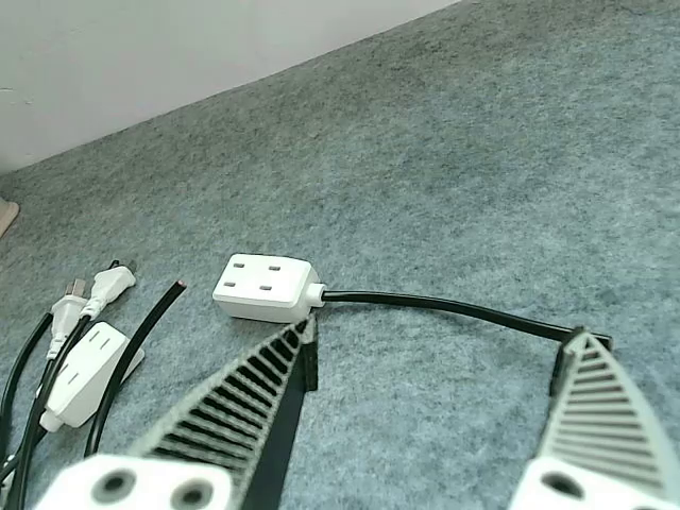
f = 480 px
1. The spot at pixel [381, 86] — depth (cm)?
34.2 centimeters
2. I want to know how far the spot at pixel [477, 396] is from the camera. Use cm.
18.2 centimeters
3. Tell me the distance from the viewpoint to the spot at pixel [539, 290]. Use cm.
20.2 centimeters
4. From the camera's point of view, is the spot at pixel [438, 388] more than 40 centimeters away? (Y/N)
N
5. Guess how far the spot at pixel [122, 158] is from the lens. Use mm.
406 millimeters
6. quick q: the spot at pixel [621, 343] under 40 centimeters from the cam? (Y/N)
Y
